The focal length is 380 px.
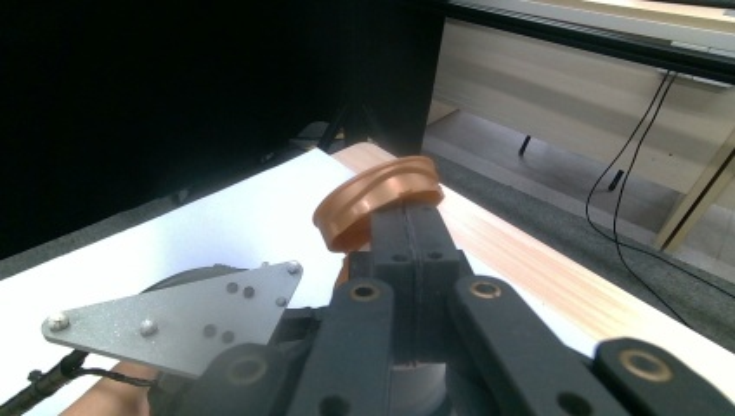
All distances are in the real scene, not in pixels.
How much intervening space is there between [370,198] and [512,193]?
5.182 ft

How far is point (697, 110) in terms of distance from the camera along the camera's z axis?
3.470ft

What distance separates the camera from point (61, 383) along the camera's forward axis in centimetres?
18.1

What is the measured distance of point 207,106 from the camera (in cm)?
101.4

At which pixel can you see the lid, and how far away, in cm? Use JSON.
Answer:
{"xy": [373, 201], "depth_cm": 12.4}

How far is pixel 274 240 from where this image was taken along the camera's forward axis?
454 mm

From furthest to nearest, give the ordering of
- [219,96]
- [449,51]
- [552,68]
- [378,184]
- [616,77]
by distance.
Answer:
[449,51] → [552,68] → [616,77] → [219,96] → [378,184]

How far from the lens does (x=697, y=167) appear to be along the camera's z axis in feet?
3.72

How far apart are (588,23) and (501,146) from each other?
81.6 cm

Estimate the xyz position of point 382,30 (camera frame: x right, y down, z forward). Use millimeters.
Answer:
(46, -523, 1108)

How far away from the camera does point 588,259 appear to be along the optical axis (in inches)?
51.56

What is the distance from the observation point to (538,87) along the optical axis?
132.9 centimetres

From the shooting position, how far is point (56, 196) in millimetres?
966

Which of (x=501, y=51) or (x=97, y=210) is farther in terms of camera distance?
(x=501, y=51)

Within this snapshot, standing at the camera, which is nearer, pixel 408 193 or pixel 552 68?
pixel 408 193

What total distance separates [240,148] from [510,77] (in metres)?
0.99

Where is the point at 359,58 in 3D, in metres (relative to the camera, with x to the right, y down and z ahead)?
(-0.021, -0.448, 1.127)

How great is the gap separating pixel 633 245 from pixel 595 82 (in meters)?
0.61
